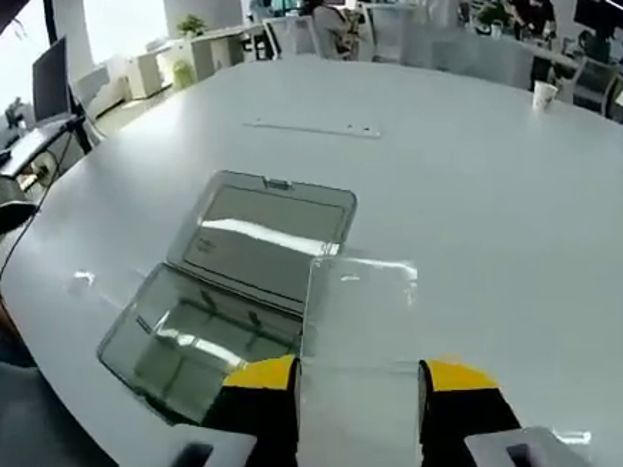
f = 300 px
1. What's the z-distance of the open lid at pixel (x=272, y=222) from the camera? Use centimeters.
28.3 cm, roughly.
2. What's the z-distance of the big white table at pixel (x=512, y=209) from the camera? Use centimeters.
34.1 cm, roughly.
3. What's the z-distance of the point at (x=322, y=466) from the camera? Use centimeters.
17.1 cm, roughly.
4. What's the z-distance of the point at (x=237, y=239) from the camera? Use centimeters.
28.3 cm, roughly.
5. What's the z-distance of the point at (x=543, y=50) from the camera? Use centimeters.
190.9 cm, roughly.
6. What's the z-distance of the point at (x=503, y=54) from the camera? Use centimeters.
76.0 cm, roughly.
